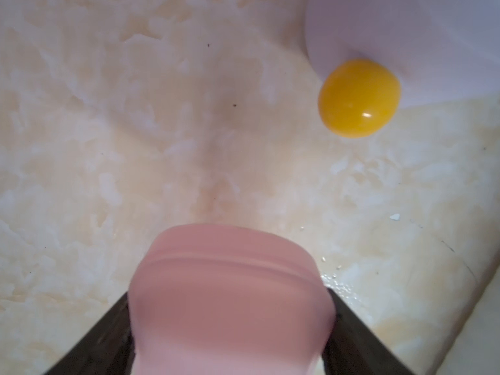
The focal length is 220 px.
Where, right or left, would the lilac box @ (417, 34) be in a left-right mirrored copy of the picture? left
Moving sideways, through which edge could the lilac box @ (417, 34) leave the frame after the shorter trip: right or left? right
